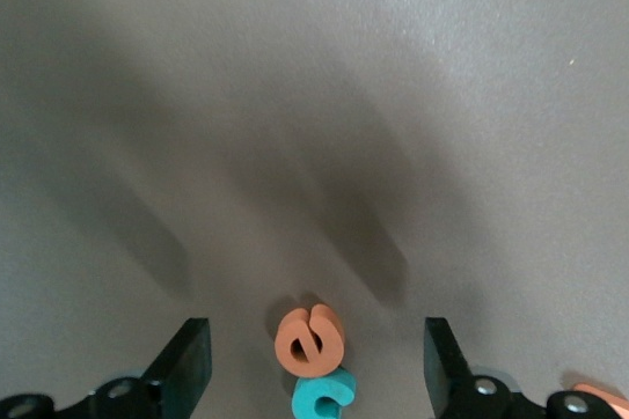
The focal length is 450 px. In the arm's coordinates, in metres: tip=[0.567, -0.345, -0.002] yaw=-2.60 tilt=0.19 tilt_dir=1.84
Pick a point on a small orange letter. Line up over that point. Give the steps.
Small orange letter: at (309, 342)
Spot straight below the gripper: (317, 334)
Offset right in the image ≈ -0.002 m
Offset up in the image ≈ -0.002 m
Image right, in the arm's axes = (cos(yaw), sin(yaw)) = (cos(-2.60), sin(-2.60)) = (-0.857, -0.516)
Image up, in the arm's axes = (-sin(yaw), cos(yaw)) = (0.516, -0.857)
Move = offset right × image right + offset up × image up = -0.002 × (-0.857, -0.516) + (-0.002) × (0.516, -0.857) = (0.001, 0.003) m
Goal = tip + move = (0.567, -0.345) + (0.001, 0.003) = (0.568, -0.342) m
Length of the move = √(0.001² + 0.003²) = 0.003 m
Already lined up (within 0.02 m)? 0.003 < 0.02, so yes
